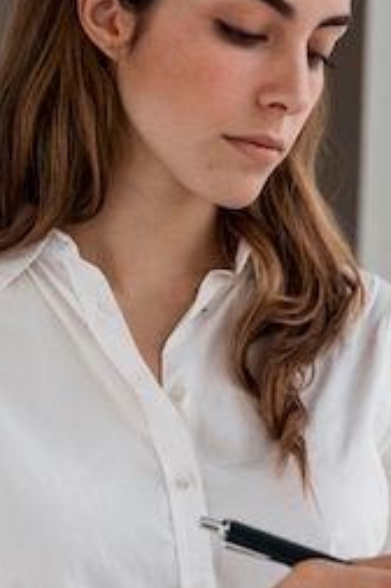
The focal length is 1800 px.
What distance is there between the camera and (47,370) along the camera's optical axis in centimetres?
157

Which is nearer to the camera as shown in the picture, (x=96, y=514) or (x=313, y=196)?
(x=96, y=514)

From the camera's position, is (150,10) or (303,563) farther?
(150,10)

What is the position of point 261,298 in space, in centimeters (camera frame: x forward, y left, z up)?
(166, -6, 0)

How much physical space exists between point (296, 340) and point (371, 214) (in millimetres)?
2590

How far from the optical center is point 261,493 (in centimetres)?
158

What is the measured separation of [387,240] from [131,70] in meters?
2.64

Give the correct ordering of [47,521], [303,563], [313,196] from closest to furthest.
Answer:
[303,563], [47,521], [313,196]

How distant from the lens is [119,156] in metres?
1.69

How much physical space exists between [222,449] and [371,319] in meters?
0.22

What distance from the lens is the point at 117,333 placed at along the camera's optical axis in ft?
5.21

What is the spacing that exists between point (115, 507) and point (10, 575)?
0.11m

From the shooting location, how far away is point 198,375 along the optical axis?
1623mm

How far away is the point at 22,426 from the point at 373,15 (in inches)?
111

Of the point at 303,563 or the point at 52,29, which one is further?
the point at 52,29

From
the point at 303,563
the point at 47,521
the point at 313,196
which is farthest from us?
the point at 313,196

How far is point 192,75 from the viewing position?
1584 mm

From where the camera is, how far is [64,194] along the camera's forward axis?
5.46ft

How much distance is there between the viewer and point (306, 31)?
1586mm

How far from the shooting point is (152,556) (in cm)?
152

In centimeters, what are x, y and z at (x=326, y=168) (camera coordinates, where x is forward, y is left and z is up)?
(469, -34, 33)

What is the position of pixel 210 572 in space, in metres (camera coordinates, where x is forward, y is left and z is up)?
(1.53, -0.01, -0.24)

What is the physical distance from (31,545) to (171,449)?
154 millimetres
